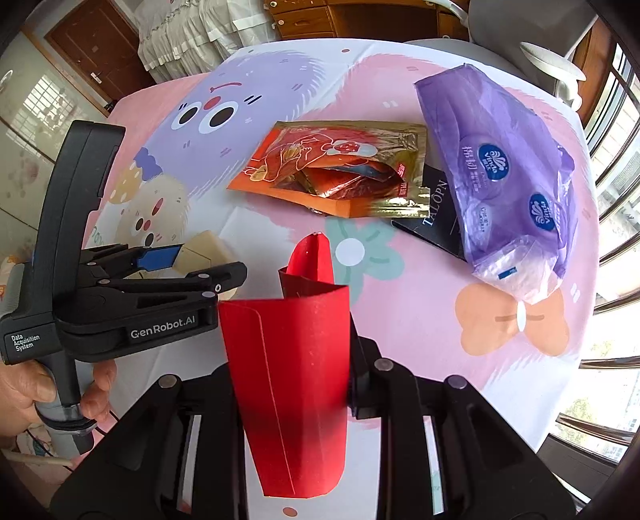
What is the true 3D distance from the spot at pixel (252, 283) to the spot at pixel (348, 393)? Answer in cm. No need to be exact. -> approx. 13cm
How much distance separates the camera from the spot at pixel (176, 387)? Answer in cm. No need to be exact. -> approx. 6cm
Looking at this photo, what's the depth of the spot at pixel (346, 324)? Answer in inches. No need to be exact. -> approx. 3in
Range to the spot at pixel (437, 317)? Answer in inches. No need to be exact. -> approx. 6in
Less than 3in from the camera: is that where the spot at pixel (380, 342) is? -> no
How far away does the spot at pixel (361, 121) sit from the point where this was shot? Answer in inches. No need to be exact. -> approx. 8in
